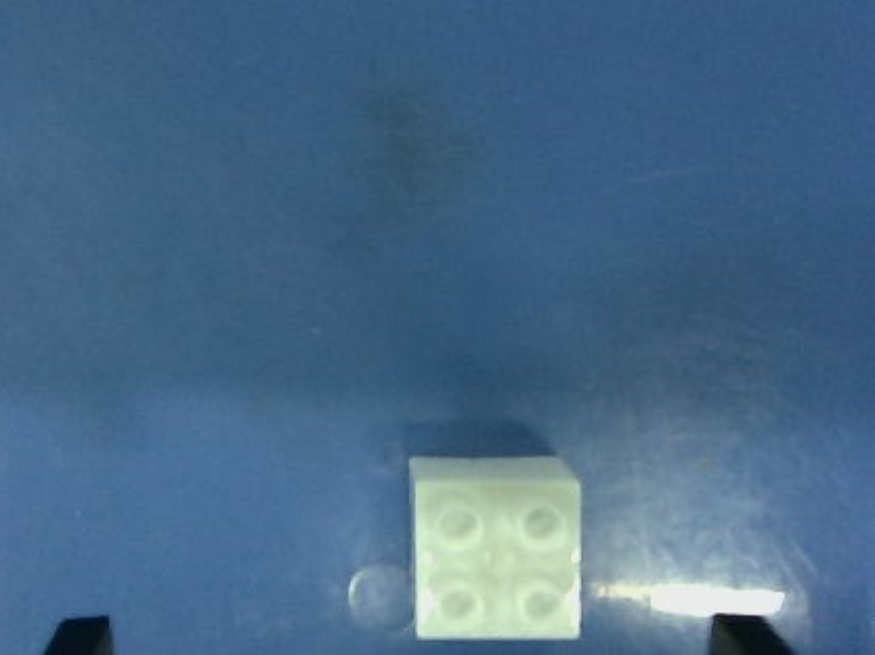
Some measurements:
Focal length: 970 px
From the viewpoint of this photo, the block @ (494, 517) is 0.22 m away.
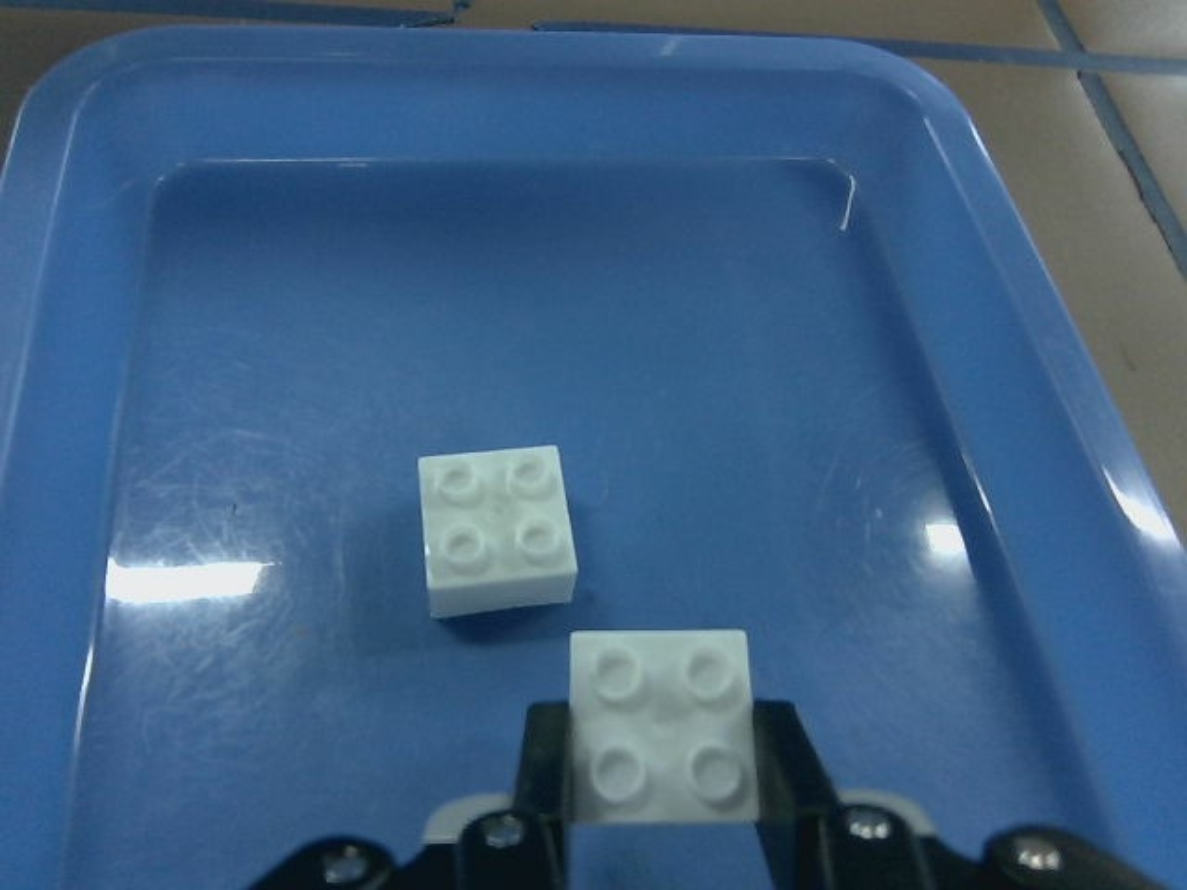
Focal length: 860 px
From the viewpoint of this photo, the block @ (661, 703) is 0.15 m away.
